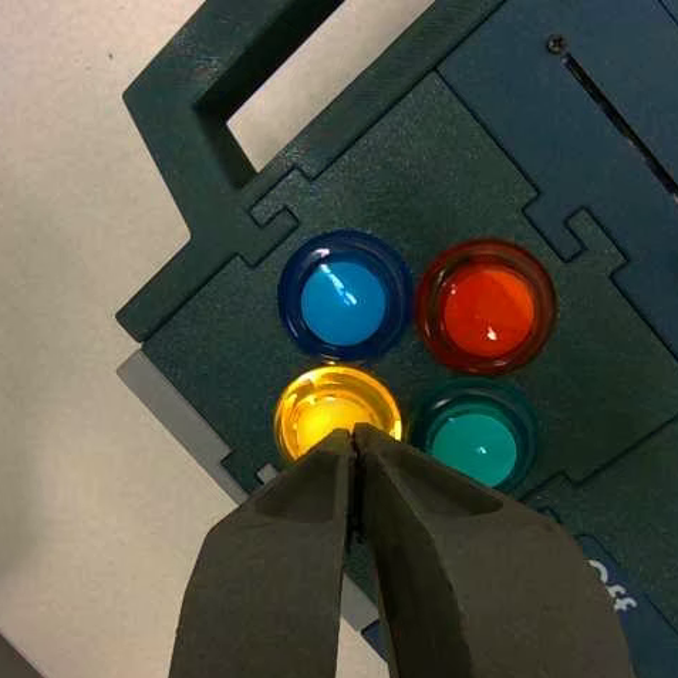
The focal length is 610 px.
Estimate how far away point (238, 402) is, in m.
0.158
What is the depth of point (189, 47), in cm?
14.1
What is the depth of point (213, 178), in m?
0.147
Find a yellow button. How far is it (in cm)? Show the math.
Location: (336, 397)
Edge pixels: (274, 421), (391, 396)
Size in pixels = sqrt((391 - 274)^2 + (421 - 396)^2) = 120 px
True size: about 3.0 cm
Depth = focal length * true size / size in pixels = 610 * 3.0 / 120 = 15.2 cm
